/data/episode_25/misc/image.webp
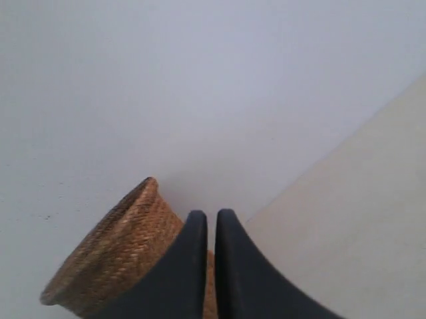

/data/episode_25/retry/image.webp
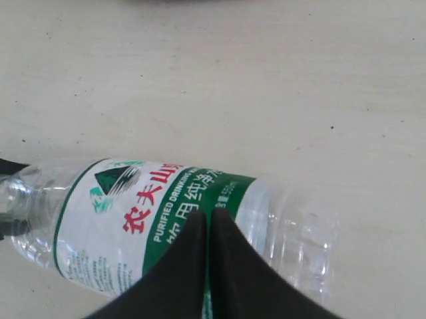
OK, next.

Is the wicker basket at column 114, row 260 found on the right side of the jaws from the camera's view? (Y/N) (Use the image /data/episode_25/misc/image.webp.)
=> N
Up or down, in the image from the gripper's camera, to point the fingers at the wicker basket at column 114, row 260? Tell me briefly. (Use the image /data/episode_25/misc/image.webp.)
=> Needs to go down.
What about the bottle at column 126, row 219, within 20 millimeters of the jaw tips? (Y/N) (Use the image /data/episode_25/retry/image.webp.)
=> N
